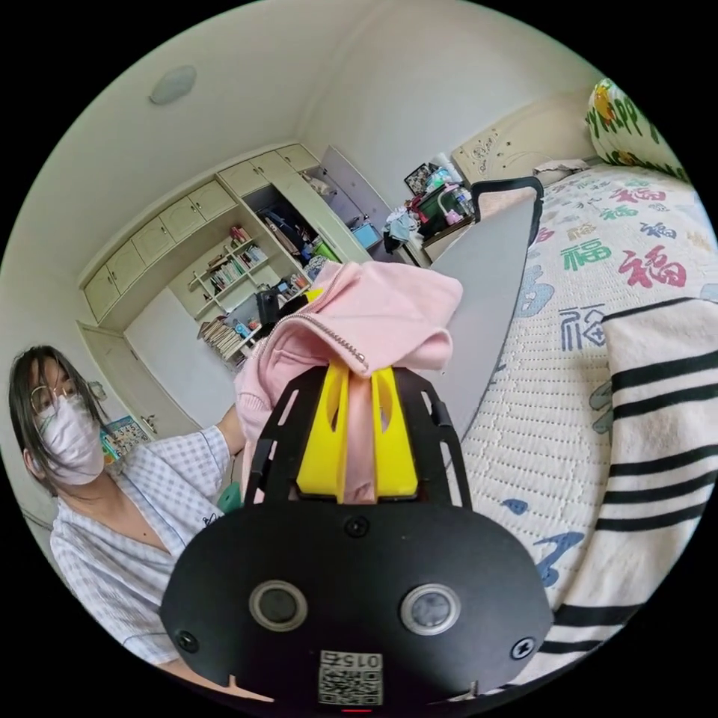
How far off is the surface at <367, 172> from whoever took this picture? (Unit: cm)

201.8

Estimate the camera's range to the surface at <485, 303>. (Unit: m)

0.275

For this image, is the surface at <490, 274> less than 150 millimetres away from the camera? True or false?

False.

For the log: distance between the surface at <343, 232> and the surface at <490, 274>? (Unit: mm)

2582

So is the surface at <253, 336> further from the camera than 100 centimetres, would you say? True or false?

True.

